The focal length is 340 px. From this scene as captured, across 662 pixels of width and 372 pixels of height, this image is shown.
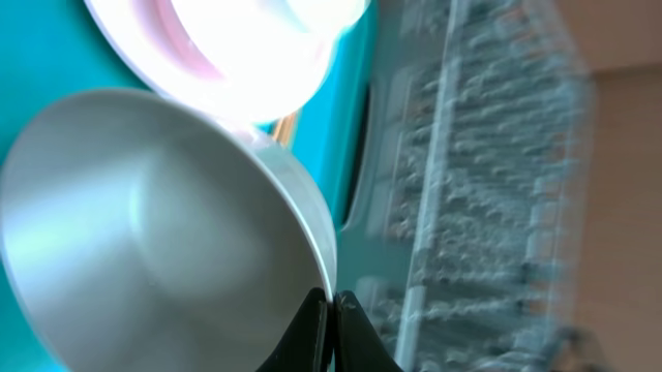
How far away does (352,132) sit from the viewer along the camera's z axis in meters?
0.320

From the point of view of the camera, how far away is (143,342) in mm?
140

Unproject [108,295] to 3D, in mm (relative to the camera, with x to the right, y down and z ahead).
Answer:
(-93, 45, 138)

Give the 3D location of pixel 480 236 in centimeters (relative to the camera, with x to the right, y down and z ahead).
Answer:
(22.3, 7.4, 50.3)

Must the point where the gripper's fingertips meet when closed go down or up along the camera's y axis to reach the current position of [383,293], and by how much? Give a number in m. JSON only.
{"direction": "down", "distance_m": 0.056}

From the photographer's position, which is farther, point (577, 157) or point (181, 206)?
point (577, 157)

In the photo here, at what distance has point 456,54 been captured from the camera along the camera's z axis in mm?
276

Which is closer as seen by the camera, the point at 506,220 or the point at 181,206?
the point at 181,206

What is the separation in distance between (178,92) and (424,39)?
0.212 m

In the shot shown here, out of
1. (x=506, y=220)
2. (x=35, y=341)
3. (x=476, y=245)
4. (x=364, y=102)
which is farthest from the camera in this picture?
(x=506, y=220)

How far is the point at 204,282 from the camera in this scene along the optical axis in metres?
0.154

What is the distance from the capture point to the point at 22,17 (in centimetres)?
17.1

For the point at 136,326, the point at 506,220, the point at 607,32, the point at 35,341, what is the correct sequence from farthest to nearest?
the point at 607,32
the point at 506,220
the point at 35,341
the point at 136,326

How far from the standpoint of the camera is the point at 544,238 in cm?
61.3

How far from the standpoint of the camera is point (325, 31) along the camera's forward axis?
193 millimetres

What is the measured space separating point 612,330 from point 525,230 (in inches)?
14.49

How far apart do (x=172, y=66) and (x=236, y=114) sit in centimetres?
4.8

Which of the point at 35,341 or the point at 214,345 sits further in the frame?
the point at 35,341

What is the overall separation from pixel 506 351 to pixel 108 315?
20.81 inches

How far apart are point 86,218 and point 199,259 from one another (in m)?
0.047

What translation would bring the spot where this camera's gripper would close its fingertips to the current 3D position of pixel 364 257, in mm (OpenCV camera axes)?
(30, 29, 201)

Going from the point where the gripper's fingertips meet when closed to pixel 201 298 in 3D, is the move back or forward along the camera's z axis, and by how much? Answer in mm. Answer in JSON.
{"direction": "forward", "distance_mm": 60}

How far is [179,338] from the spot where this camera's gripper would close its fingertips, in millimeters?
90

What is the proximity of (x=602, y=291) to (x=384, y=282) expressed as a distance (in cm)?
75.0

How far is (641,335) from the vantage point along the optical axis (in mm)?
702

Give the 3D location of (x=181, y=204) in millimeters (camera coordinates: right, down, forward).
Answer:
(-66, 8, 148)

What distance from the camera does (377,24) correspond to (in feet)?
1.094
